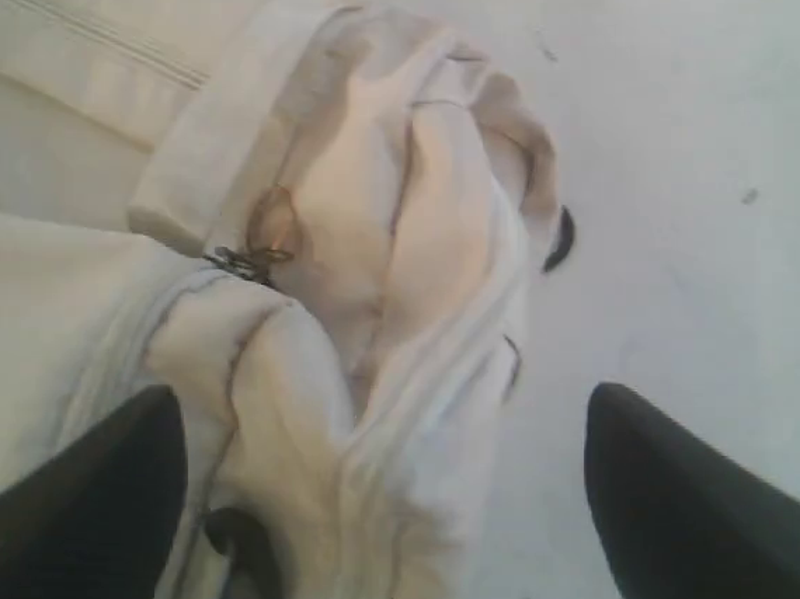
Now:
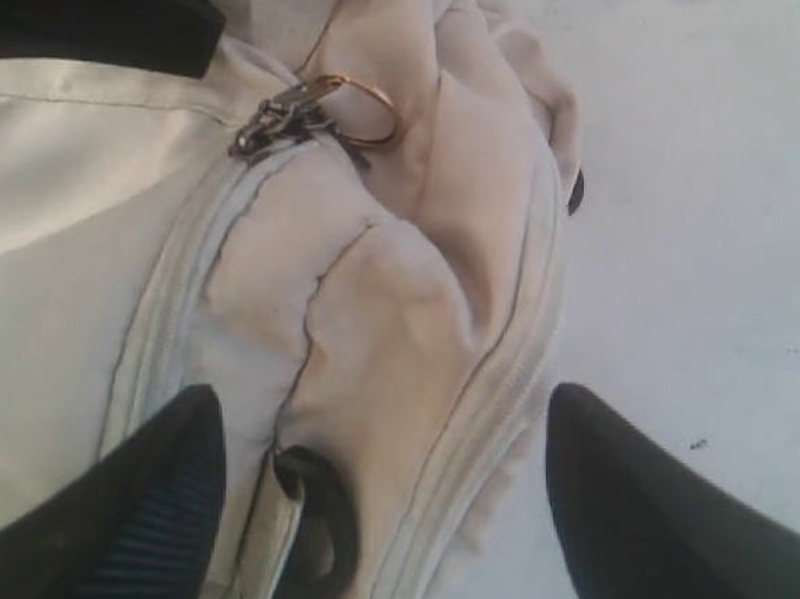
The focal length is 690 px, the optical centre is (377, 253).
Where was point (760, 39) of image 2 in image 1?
out of view
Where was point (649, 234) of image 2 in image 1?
[644, 25]
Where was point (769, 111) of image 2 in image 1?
out of view
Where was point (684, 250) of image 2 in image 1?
[682, 26]
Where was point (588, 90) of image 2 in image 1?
out of view
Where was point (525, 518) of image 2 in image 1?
[603, 327]
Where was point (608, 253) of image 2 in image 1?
[610, 55]
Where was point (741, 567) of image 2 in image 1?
on the gripper
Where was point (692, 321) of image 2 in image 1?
[713, 87]
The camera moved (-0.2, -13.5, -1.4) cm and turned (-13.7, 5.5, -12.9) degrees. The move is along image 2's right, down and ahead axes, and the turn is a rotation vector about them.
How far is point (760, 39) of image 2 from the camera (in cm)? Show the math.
Same point in image 1: out of view, so can't triangulate
Depth ≈ 28.8 cm
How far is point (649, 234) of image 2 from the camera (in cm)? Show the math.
Same point in image 1: (644, 25)
Lens distortion: small
Without the rotation = (644, 25) rotated by (13.7, -5.5, 12.9) degrees = (659, -97)
Shift in y = -97 - 234 = -331 px
Pixels from centre = -97 - 253 = -350 px
Depth = (focal length × move down - pixels from centre × move ahead) / shift = (690 × (-13.5) - (-350) × (-1.4)) / (-331) = (-9315 - 490) / (-331) = -9805 / (-331) = 29.6 cm
